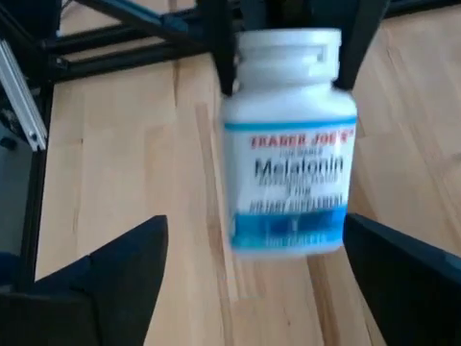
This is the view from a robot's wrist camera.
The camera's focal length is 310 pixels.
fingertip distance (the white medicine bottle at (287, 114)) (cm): 4.0
